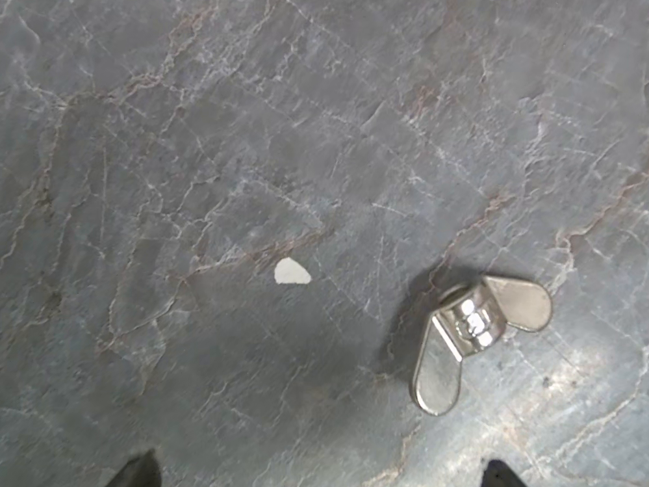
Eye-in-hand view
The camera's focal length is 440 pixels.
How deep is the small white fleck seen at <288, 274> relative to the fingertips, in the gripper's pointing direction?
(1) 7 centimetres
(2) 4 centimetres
1
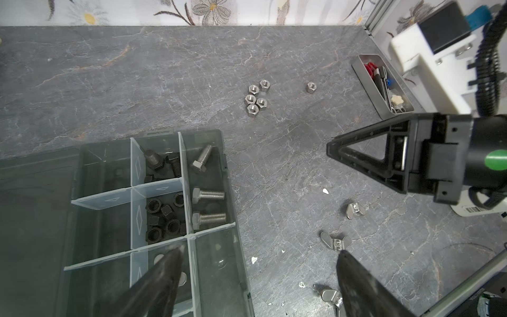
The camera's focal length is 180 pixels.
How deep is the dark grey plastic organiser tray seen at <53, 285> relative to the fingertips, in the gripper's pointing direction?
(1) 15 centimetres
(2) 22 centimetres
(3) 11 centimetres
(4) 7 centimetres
4
